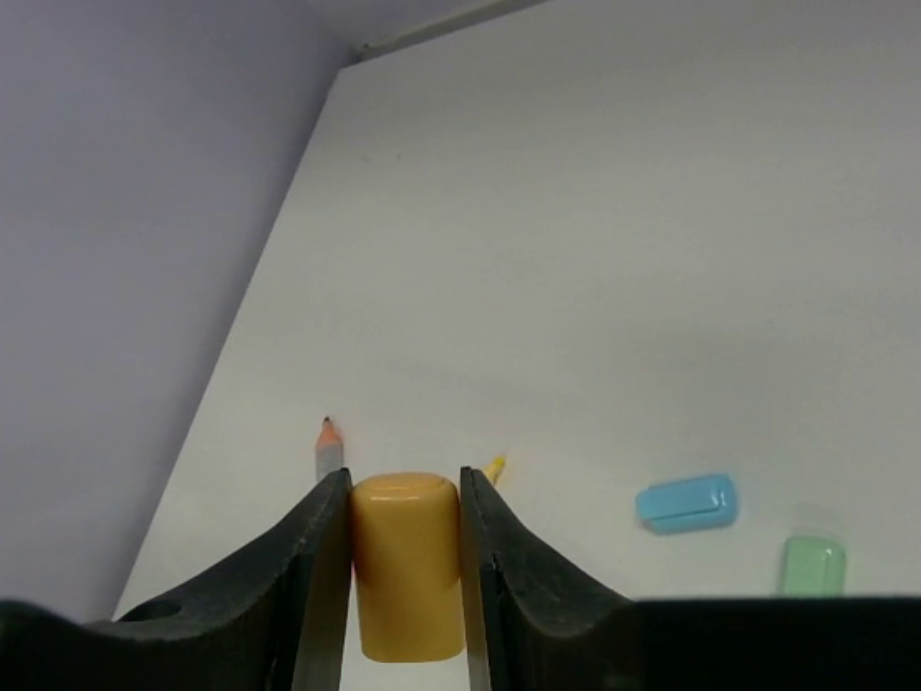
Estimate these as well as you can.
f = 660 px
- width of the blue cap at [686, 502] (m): 0.025
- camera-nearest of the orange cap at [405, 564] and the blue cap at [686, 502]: orange cap
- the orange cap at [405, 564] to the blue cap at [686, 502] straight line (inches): 8.6
